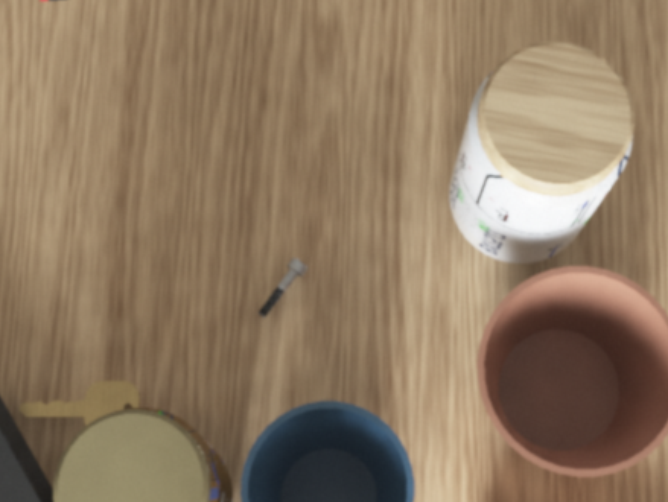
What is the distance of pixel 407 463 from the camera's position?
0.639m

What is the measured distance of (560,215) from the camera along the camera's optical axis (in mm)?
634

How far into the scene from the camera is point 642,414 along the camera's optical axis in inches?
26.82

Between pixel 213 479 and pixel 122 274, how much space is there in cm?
15.1

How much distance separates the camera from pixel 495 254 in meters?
0.726

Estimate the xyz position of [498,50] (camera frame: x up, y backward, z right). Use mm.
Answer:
(102, -761, 84)

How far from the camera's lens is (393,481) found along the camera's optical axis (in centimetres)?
66.8

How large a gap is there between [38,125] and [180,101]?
0.071 meters

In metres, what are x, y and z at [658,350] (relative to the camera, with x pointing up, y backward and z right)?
(-0.045, -0.672, 0.146)

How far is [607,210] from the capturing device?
2.440 feet

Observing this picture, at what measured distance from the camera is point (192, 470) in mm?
605

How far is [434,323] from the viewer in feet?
2.402
